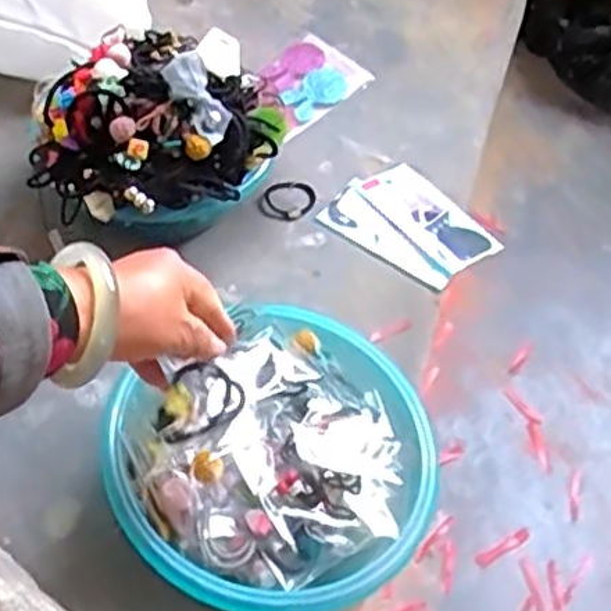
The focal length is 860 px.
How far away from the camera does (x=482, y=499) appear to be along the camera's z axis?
90.9 cm

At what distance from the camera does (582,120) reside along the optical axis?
1306 millimetres

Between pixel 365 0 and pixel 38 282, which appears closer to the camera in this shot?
pixel 38 282

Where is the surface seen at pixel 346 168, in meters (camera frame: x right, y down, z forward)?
(0.042, -0.141, 0.888)

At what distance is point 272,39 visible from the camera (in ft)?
3.33

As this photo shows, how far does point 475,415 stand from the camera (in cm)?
96.6

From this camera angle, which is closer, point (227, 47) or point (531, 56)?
point (227, 47)

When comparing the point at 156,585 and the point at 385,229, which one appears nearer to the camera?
the point at 156,585

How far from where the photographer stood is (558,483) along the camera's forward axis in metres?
0.94

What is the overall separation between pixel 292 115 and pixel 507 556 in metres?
0.46

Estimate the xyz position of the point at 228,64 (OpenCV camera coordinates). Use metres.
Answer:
(-0.067, -0.212, 0.738)

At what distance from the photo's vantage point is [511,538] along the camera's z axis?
891 mm

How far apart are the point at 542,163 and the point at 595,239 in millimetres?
142

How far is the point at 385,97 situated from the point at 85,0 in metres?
0.35

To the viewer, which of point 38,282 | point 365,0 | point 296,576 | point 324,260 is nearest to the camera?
point 38,282

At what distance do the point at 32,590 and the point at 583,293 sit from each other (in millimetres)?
781

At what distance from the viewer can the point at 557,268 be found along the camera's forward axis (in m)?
1.12

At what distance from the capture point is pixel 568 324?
3.508ft

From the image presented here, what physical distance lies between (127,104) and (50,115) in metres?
0.07

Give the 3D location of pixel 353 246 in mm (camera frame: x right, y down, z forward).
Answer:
(44, -57, 830)

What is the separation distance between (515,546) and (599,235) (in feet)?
1.52

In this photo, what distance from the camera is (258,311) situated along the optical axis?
65.7 cm

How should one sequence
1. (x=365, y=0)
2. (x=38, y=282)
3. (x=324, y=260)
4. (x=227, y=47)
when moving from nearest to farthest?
(x=38, y=282) < (x=227, y=47) < (x=324, y=260) < (x=365, y=0)
